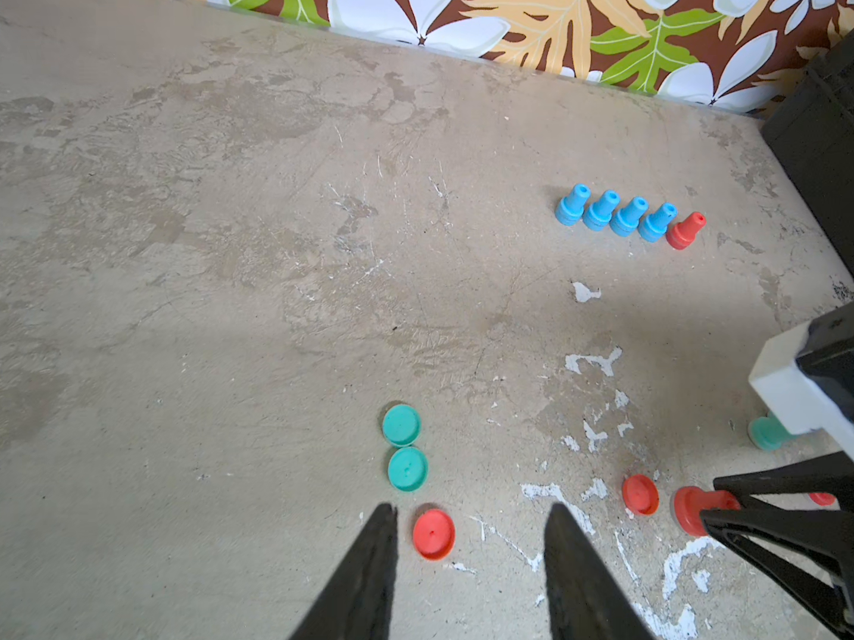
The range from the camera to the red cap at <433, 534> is 9.9 inches.
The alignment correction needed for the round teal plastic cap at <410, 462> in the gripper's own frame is 1.7 inches to the left and 4.8 inches down.
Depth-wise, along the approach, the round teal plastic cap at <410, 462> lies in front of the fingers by 5.2 inches.
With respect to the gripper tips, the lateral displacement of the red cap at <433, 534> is 1.0 inches to the left.
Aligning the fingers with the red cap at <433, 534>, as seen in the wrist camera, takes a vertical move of 5.9 inches down.
